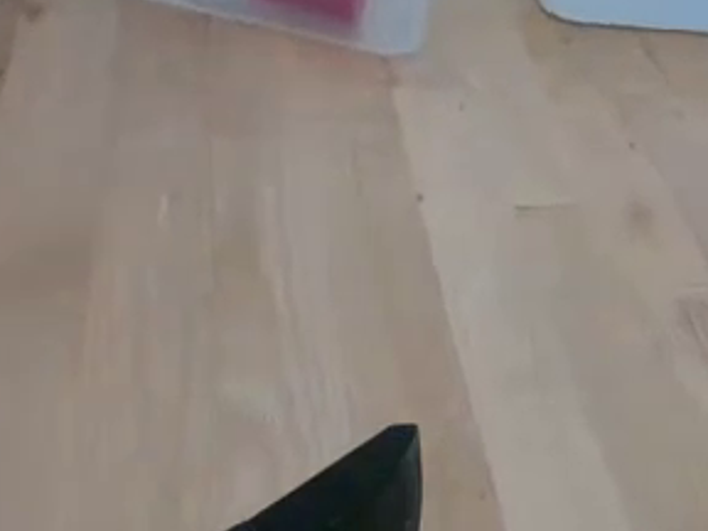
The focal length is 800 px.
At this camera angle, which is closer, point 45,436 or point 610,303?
point 45,436

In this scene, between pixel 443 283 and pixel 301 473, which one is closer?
pixel 301 473

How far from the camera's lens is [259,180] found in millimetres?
373

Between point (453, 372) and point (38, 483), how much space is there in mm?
142

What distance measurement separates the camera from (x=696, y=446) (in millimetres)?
285

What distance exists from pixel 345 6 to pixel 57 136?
161mm

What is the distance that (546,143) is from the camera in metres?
0.414

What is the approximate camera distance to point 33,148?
375 millimetres

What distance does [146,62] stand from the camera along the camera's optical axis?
427 mm

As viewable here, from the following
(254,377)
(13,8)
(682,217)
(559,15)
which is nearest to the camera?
(254,377)

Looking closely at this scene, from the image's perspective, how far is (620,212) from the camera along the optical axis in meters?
0.380

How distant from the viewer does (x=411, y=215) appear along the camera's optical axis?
366mm

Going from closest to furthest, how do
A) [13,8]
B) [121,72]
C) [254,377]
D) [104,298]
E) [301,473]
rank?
[301,473]
[254,377]
[104,298]
[121,72]
[13,8]

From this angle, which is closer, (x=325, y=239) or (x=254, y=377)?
(x=254, y=377)

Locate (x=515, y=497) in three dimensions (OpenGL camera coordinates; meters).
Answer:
(0.055, -0.080, -0.267)

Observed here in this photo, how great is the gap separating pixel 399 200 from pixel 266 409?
0.127m

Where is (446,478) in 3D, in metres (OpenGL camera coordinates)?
(0.032, -0.073, -0.271)

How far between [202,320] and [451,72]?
0.217 metres

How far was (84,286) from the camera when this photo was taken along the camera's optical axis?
12.70 inches

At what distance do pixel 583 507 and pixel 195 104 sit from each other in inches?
10.33

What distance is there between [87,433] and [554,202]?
22.6cm

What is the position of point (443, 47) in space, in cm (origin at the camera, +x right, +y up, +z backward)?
(5.3, 12.5, -46.9)

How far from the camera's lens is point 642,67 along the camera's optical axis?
480 mm
